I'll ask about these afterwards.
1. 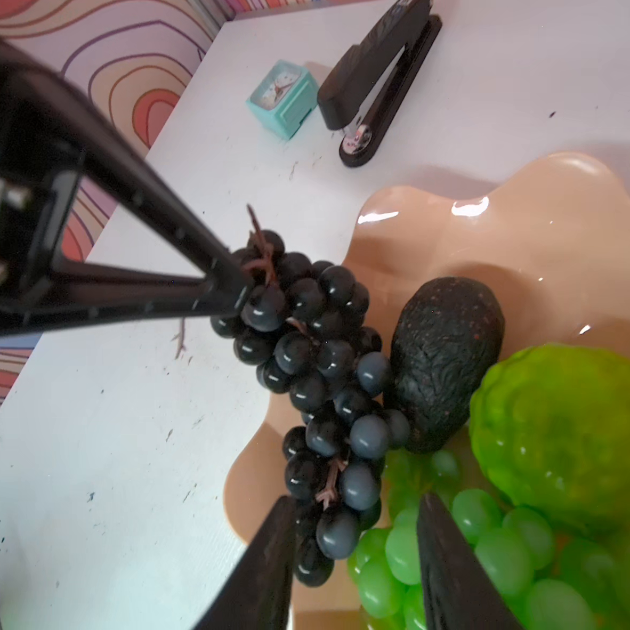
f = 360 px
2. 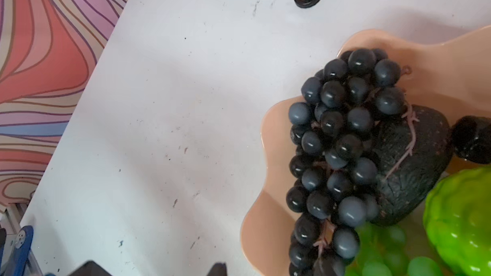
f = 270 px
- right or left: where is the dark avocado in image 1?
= right
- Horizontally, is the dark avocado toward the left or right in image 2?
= right
